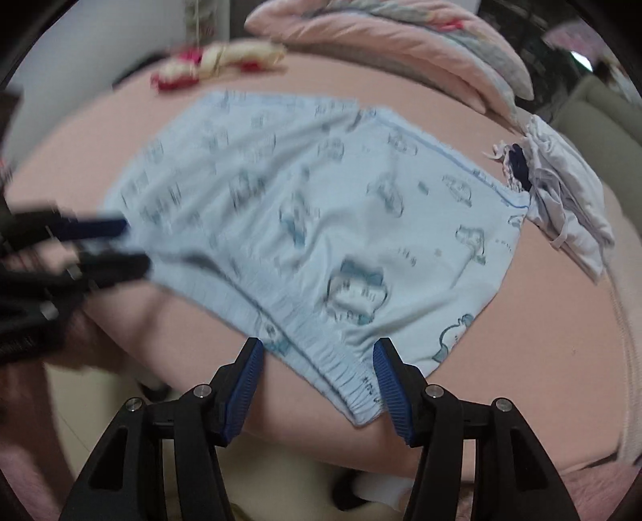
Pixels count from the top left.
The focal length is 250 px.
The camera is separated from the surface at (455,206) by 20.9 cm.
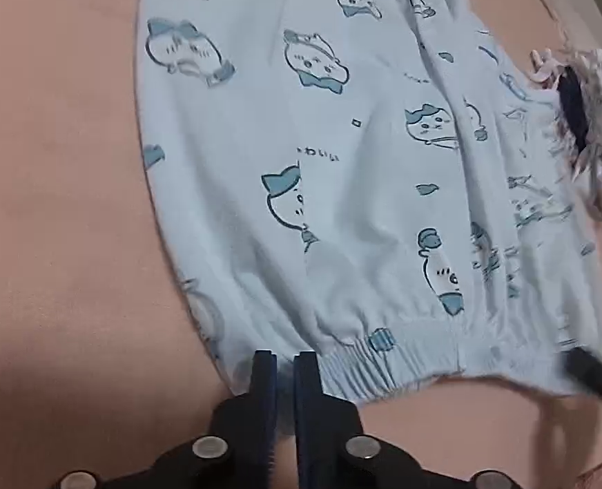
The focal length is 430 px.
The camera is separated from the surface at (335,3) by 21.2 cm.
